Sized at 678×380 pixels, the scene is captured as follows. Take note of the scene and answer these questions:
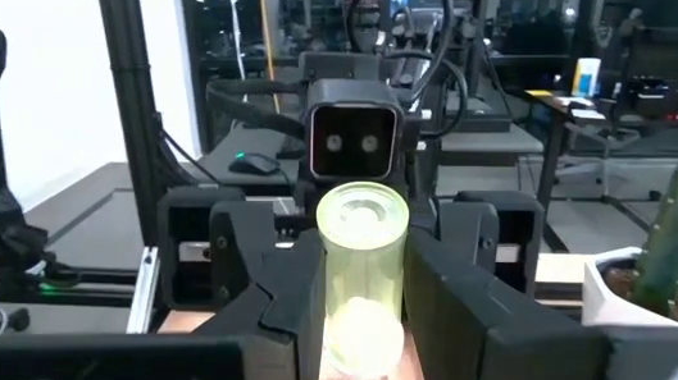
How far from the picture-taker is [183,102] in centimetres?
349.0

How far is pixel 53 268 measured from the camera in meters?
0.674

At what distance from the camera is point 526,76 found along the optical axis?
348.0 cm

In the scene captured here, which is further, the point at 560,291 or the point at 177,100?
the point at 177,100

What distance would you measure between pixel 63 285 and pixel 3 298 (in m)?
0.087

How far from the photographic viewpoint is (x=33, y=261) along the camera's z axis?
62.9 centimetres

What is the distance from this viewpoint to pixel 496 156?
0.919 m

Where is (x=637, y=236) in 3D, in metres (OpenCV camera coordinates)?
(1.770, 0.273, 2.497)

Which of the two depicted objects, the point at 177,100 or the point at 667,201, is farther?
the point at 177,100

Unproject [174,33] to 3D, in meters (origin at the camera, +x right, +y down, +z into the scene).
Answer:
(-1.342, -1.278, 3.297)

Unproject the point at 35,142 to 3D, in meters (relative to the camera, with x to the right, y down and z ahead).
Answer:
(-2.198, -0.342, 2.900)

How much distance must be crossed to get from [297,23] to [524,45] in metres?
1.893

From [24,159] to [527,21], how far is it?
396.7cm

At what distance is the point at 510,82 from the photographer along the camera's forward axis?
3.515m

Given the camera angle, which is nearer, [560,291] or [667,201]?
[667,201]

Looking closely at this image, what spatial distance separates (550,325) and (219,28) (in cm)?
384.0

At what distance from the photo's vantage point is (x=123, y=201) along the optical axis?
10.389 feet

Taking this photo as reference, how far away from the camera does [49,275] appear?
66.5 cm

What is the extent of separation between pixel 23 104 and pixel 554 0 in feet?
13.220

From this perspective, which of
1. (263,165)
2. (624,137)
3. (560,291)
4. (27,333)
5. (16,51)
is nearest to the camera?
(560,291)

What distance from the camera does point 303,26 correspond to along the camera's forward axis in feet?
11.389

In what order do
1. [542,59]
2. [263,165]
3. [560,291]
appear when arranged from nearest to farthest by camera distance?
[560,291], [263,165], [542,59]

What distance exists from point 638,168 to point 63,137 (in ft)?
14.621
